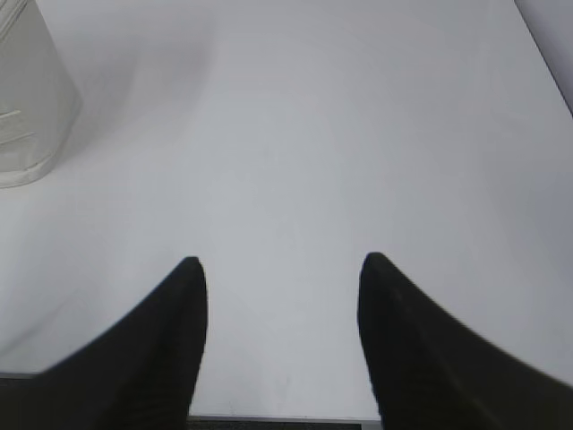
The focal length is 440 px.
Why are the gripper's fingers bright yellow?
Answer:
They aren't yellow; they're black.
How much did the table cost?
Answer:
Can't tell from the photo.
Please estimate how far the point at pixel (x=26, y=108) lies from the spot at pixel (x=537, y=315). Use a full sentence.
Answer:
A straight line from the point at pixel (x=26, y=108) to the spot at pixel (x=537, y=315) would be 42.1 cm long.
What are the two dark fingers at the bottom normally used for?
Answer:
Gripping and picking up objects.
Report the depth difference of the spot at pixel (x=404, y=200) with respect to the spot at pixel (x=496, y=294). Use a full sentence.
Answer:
Taking the spot at pixel (x=496, y=294) as the reference, the spot at pixel (x=404, y=200) is farther away by 5.3 cm.
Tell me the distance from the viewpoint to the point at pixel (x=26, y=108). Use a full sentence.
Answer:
The z-distance from the camera to the point at pixel (x=26, y=108) is 35.4 cm.
